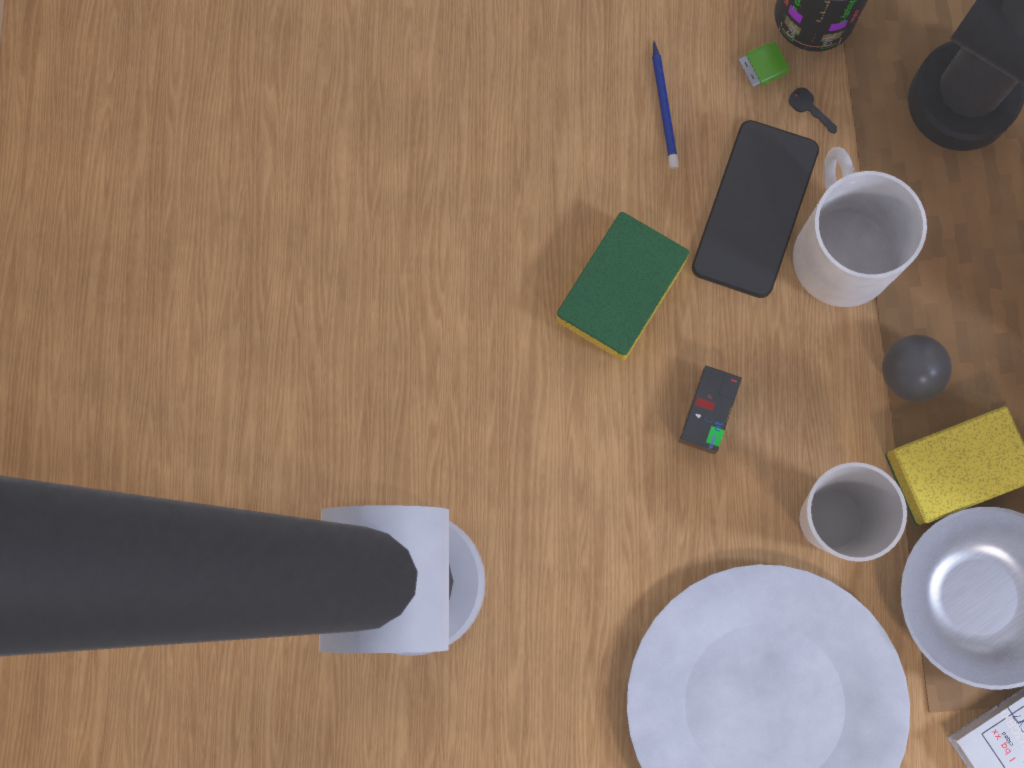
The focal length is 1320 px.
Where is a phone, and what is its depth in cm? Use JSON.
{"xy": [755, 209], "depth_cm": 116.5}
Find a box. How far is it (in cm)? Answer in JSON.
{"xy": [710, 410], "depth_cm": 111.9}
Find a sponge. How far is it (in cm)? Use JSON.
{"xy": [959, 466], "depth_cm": 109.2}
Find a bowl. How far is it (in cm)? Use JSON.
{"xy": [970, 596], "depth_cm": 110.5}
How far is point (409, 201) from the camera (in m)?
1.19
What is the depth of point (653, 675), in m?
1.10
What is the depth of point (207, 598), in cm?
61.8
